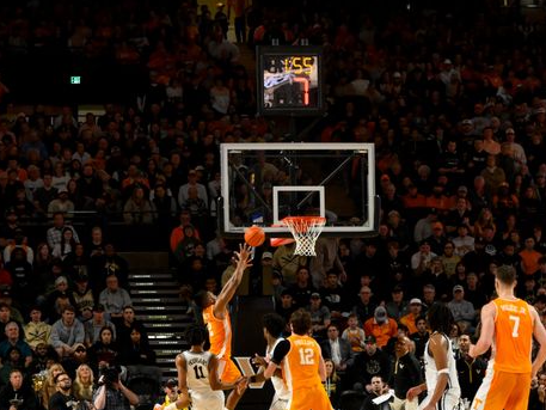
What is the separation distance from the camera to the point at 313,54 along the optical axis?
18.4m

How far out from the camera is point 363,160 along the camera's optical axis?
1952 cm

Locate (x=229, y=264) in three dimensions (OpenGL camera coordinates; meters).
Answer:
(-0.64, -0.89, -21.78)

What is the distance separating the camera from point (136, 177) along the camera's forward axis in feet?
78.6

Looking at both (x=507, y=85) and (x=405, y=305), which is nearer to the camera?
(x=405, y=305)

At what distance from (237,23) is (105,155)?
741 centimetres

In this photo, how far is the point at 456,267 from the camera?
2232cm

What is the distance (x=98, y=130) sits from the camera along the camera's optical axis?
25.7 m

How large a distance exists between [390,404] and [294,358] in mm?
3770

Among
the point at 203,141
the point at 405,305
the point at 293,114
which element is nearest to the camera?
the point at 293,114

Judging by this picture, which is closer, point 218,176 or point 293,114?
point 293,114

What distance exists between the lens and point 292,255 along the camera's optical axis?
2258cm

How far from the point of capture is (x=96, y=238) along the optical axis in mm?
22287

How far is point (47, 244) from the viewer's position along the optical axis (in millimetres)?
22284

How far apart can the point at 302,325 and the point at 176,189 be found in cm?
971

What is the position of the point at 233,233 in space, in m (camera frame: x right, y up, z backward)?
(-0.48, -0.35, -17.78)

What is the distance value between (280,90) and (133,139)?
7617mm

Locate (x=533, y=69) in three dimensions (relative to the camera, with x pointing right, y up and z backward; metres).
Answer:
(5.22, 2.70, -29.28)

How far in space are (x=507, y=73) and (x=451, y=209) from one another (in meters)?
5.45

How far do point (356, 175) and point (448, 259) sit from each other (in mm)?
3656

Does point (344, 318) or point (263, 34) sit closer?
point (344, 318)

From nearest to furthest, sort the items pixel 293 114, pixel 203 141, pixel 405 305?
1. pixel 293 114
2. pixel 405 305
3. pixel 203 141

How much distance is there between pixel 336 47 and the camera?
2929 centimetres
